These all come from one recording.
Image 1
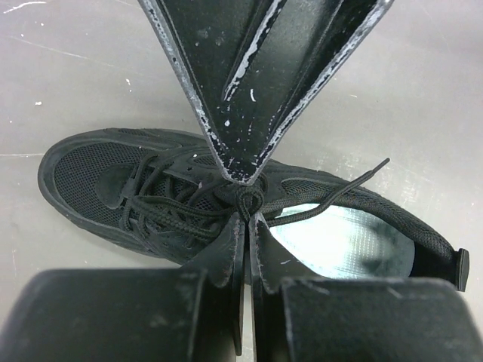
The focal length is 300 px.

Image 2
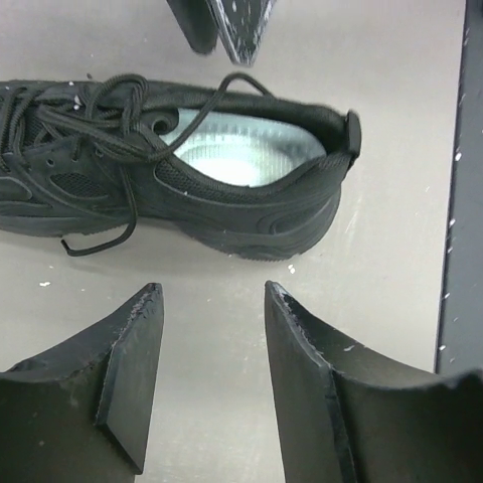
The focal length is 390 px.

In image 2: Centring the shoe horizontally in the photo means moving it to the right.
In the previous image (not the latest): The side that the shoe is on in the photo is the left.
